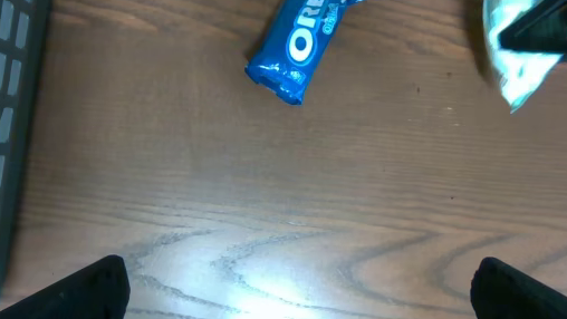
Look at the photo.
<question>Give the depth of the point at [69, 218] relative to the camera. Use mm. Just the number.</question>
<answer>334</answer>
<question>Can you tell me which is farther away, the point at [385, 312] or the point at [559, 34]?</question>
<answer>point at [385, 312]</answer>
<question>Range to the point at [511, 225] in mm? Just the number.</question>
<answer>376</answer>
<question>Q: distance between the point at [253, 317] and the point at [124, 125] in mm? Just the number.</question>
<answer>217</answer>
